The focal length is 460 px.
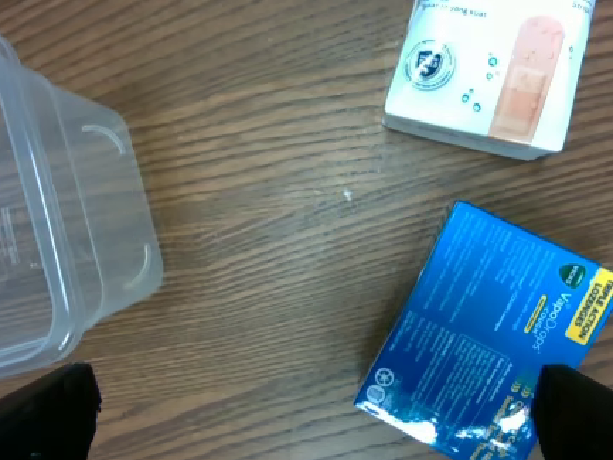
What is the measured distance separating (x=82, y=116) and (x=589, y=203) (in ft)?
0.832

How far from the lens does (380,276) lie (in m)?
0.246

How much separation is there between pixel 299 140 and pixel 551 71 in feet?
0.407

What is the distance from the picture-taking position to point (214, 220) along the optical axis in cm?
26.1

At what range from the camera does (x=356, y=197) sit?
0.809ft

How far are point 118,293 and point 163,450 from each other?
0.116 meters

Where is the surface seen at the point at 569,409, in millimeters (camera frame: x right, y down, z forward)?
(47, 32, 82)

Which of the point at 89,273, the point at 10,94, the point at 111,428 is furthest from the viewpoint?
the point at 111,428

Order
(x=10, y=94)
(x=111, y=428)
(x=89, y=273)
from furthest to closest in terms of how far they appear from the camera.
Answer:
(x=111, y=428) > (x=89, y=273) > (x=10, y=94)

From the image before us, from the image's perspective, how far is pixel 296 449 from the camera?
0.259 metres

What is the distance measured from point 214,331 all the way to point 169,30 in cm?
17.5

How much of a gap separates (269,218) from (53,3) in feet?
0.610

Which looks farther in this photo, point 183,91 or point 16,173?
point 16,173

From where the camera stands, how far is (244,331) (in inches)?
10.27

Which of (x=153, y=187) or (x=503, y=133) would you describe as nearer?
(x=503, y=133)

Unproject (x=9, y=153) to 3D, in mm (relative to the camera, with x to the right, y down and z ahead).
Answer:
(-183, -47, 281)

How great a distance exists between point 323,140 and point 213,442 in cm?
18.3

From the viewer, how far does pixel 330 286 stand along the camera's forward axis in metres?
0.251

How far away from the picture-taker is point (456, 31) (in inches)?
7.63

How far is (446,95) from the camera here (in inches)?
7.82

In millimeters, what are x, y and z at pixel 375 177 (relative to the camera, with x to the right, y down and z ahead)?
(37, -28, 244)

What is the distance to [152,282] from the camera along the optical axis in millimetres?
255

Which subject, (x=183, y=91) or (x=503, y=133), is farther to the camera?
(x=183, y=91)
